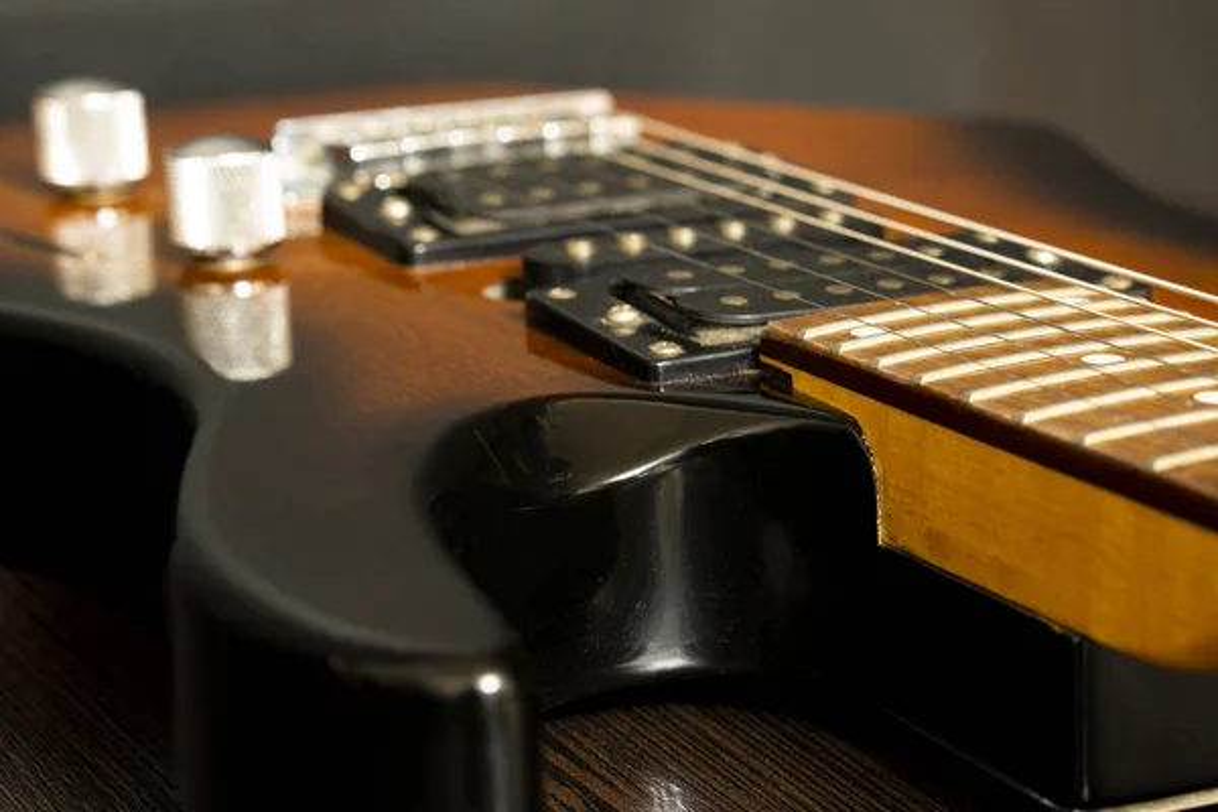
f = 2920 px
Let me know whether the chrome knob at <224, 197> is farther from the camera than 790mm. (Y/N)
N.
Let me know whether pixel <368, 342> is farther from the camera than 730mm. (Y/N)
N.
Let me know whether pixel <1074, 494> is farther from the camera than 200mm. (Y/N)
Y.
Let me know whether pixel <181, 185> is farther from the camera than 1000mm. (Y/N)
N.
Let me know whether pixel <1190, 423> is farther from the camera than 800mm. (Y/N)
N.
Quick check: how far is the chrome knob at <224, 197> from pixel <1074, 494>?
About 16.7cm.
